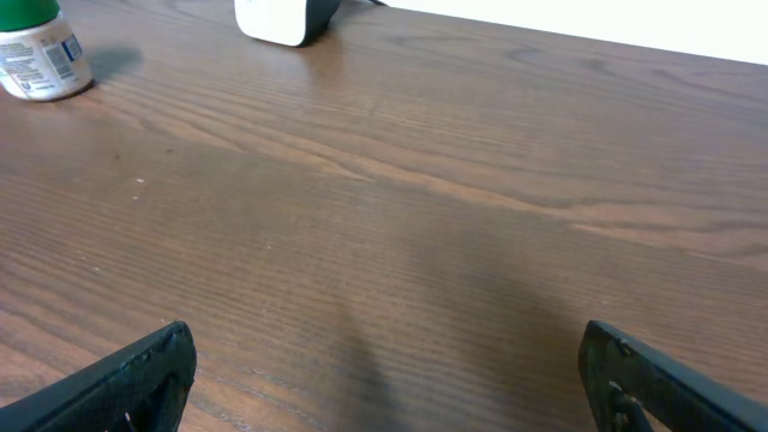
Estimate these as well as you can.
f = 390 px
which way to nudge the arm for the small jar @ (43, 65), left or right Left.
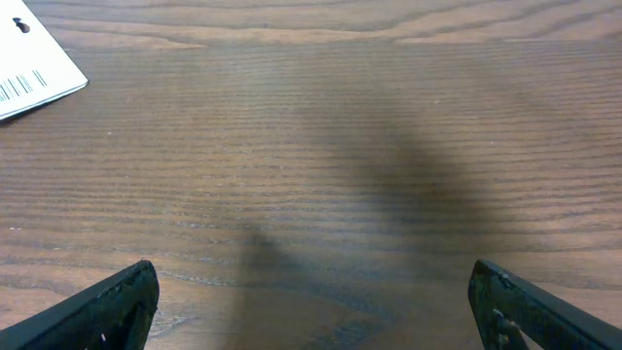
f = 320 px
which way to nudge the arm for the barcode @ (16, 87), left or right Left.
